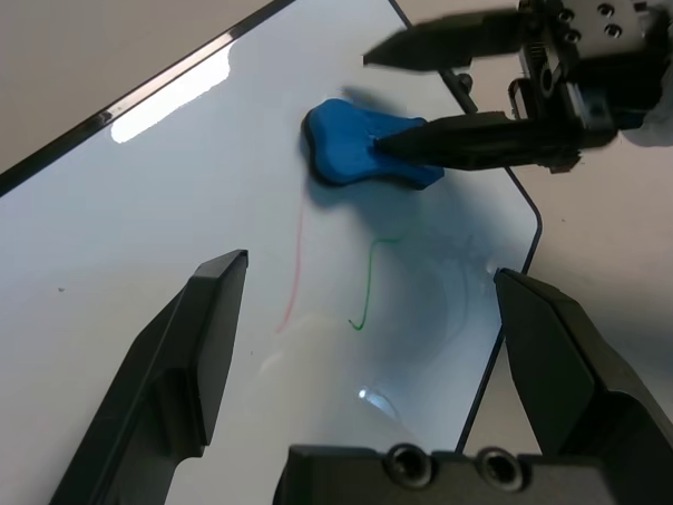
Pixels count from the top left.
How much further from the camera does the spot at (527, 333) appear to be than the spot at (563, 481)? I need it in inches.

1.7 inches farther.

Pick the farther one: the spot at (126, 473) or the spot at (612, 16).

The spot at (612, 16) is the farther one.

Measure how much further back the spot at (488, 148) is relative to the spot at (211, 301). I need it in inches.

It's 4.1 inches farther away.

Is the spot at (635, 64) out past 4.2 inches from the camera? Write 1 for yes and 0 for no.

1

